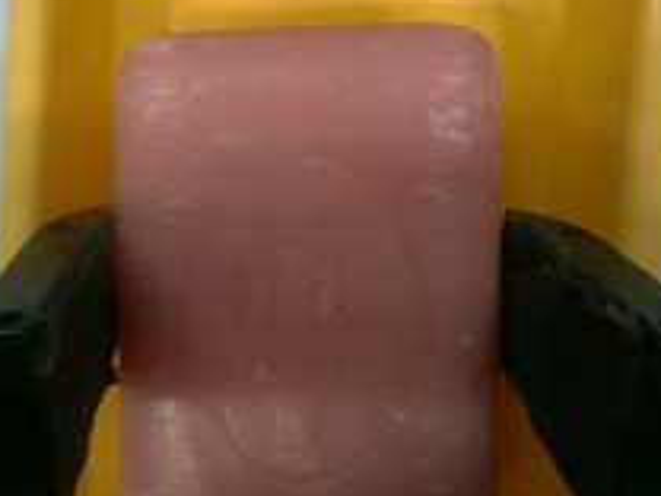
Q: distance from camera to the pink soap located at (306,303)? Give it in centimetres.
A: 8.0 cm.
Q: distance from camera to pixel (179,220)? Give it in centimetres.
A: 7.9 cm.
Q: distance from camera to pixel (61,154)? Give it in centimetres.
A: 10.2 cm.
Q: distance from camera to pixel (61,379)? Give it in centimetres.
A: 6.8 cm.
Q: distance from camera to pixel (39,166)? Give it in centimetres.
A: 9.8 cm.
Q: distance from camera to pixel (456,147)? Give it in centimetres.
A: 7.9 cm.
